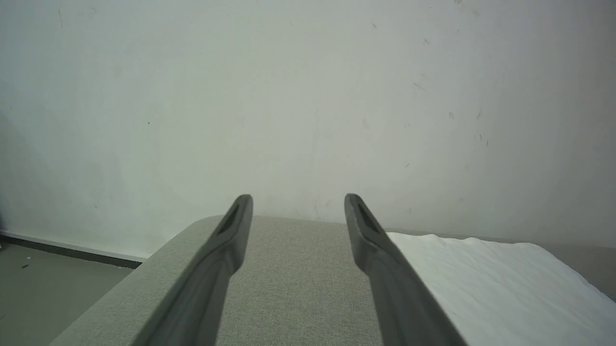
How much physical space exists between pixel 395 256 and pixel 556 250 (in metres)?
0.864

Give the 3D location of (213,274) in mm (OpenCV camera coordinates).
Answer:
(-26, 31, 68)

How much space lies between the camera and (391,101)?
571mm

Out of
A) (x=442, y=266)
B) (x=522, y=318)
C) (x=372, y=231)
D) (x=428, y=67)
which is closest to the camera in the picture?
(x=372, y=231)

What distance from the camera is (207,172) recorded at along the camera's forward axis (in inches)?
28.40

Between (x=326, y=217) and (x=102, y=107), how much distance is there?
76.7 centimetres

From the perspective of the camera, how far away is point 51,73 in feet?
2.315

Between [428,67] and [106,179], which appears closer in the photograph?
[428,67]

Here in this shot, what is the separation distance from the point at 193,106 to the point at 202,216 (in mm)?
349

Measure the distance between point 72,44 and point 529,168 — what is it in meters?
1.302

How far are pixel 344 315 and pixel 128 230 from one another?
2.932ft

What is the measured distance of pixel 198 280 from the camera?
6.4 cm

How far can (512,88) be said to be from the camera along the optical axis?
51.4cm

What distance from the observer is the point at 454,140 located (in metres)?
0.572

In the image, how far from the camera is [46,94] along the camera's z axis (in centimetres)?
73.2

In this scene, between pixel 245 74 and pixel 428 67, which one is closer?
pixel 428 67

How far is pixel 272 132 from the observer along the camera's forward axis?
648 millimetres

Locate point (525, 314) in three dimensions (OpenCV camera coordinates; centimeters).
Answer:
(28.6, 18.9, 28.6)

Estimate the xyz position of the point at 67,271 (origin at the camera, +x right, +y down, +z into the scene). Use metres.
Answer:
(-0.926, 0.403, 0.881)

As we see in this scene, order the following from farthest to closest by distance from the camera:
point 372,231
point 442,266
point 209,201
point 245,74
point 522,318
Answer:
point 209,201, point 245,74, point 442,266, point 522,318, point 372,231

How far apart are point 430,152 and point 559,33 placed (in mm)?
364

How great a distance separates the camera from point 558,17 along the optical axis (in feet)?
1.496

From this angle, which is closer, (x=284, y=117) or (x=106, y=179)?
(x=284, y=117)
